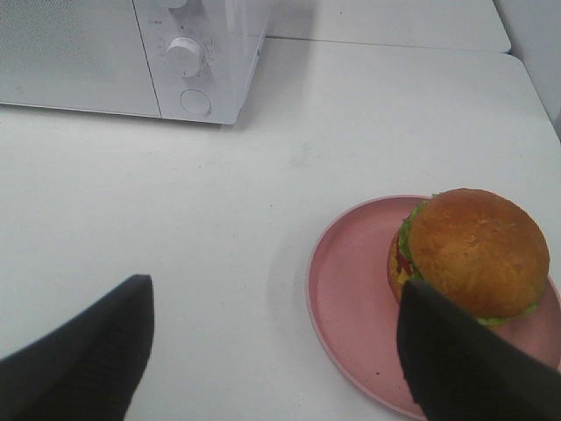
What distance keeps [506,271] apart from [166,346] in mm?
268

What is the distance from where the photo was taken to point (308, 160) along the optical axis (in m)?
0.51

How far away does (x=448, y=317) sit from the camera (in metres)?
0.10

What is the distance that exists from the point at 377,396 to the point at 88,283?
26.7cm

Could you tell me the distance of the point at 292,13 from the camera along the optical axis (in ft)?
2.35

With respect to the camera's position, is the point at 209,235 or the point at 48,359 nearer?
the point at 48,359

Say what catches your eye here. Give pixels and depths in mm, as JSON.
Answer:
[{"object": "round pink plate", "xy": [351, 308], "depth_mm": 385}, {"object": "burger", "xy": [471, 253], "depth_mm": 313}]

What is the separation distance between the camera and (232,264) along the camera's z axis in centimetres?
41.4

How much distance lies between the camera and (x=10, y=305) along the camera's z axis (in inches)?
15.34

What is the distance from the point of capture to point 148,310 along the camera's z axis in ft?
0.36

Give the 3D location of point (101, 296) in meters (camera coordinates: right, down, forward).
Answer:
(-0.161, 0.090, 0.395)

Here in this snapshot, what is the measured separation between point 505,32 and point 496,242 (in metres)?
0.51

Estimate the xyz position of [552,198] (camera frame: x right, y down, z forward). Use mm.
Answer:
(290, 4, 472)

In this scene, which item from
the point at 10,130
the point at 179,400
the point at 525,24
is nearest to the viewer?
the point at 179,400

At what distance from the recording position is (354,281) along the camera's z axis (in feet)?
1.32

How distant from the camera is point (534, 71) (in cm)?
61.4

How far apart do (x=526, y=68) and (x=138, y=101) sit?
21.05 inches
